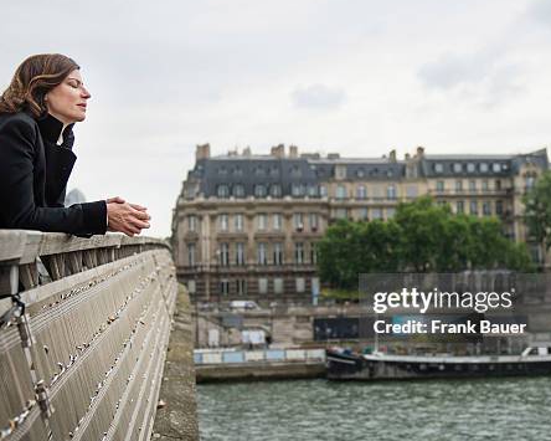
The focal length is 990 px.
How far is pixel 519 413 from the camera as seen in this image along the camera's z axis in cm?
3446

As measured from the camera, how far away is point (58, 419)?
9.60ft

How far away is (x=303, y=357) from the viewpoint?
168ft

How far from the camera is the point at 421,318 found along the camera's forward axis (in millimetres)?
53611

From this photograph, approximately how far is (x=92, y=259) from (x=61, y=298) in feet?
6.10

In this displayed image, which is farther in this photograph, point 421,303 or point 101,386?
point 421,303

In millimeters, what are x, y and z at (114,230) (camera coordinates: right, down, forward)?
(-672, 41, 4160)

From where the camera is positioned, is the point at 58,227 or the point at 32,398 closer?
the point at 32,398

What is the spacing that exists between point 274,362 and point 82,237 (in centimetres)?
4631

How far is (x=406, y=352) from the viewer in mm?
51145

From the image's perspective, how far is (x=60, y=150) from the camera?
4101 millimetres

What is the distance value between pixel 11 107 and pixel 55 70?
0.38 m

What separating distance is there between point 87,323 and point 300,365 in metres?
46.5

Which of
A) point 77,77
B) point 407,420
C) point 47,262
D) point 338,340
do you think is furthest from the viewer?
point 338,340

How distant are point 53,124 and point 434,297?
50.1 metres

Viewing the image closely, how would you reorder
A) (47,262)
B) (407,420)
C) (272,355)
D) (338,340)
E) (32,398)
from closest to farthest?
(32,398), (47,262), (407,420), (272,355), (338,340)

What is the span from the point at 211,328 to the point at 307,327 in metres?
7.66

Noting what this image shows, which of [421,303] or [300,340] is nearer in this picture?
[421,303]

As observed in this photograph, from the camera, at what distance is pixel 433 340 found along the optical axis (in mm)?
51460

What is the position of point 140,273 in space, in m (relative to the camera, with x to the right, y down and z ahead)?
(-1.38, 0.55, 10.19)

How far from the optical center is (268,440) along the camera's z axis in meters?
29.0

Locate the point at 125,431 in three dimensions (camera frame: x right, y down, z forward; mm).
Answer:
(-741, 1045, 4942)

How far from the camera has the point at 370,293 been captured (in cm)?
6791
